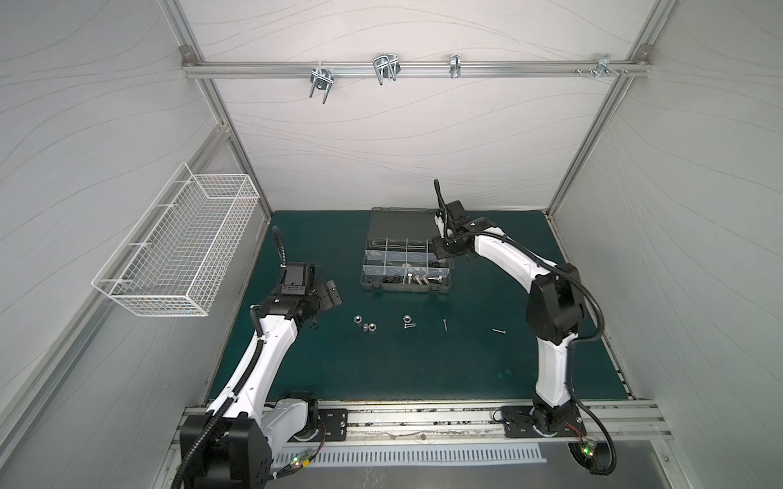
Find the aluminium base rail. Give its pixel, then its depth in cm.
(475, 426), 76.0 cm
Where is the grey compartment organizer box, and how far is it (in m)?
(396, 257), 1.061 m
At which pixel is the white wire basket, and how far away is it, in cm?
(206, 210), 80.5 cm
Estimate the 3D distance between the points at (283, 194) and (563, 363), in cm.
108.8
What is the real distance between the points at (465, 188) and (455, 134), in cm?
25.5
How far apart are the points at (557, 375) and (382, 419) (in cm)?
43.9
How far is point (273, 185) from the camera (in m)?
1.182
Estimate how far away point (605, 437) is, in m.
0.720
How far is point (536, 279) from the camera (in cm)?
54.0
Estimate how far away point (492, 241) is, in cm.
65.2
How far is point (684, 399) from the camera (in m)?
0.704
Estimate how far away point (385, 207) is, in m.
1.272
